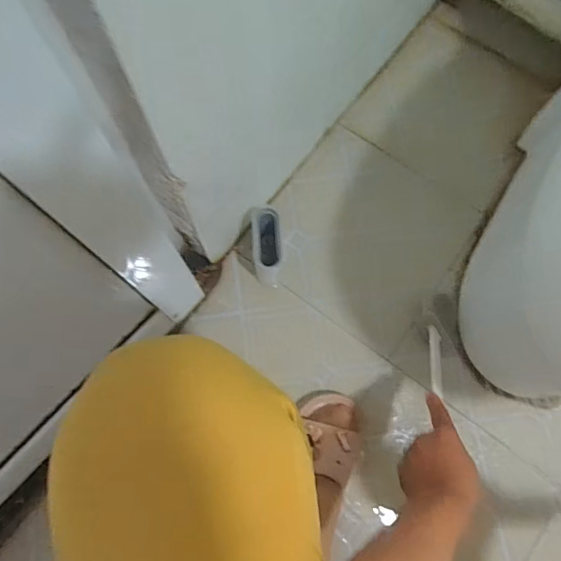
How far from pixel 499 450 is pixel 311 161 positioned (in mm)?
526

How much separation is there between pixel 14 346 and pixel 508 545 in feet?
2.29

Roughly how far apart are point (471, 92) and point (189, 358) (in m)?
0.78

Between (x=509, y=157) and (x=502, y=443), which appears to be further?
(x=509, y=157)

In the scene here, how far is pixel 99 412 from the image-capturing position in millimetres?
235

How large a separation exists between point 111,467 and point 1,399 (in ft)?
1.34

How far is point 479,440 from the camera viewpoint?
2.163 feet

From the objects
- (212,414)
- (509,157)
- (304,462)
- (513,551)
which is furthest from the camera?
(509,157)

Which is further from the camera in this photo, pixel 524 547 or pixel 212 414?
pixel 524 547

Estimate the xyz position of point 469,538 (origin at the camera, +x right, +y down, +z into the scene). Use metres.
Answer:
(0.260, 0.354, 0.627)

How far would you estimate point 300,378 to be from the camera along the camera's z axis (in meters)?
0.67

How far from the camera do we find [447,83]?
2.696 ft

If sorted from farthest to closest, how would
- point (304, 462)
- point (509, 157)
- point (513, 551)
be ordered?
point (509, 157) → point (513, 551) → point (304, 462)

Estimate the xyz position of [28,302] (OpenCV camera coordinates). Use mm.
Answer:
(-321, 28, 581)

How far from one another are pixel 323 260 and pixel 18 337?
1.426ft

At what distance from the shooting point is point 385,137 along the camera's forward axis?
800mm

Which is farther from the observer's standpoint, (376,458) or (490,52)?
(490,52)

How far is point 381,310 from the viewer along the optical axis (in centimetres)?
69.8

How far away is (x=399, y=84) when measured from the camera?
2.707ft

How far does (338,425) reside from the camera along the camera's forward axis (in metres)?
0.61

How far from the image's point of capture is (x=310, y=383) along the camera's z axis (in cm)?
66.7

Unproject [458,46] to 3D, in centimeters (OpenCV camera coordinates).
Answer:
(32.4, -42.5, 83.1)

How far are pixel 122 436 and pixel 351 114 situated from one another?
2.336ft
